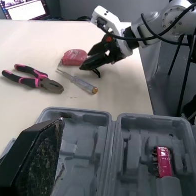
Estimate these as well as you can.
Operator: Which is the closer of the two, point 136,189 or the laptop near 20,1?
Robot: point 136,189
Operator: Would you say point 137,75 is behind point 72,161, depth-wise, from the camera's view?
Robot: yep
Operator: Determine whether point 59,126 or point 145,38 is closer to the camera.
Robot: point 59,126
Operator: Which one is deeper in the image, point 13,81 or point 129,188?
Robot: point 13,81
Operator: dist the laptop near 20,1 to point 129,188? Roughly is fine.
Robot: 1027 mm
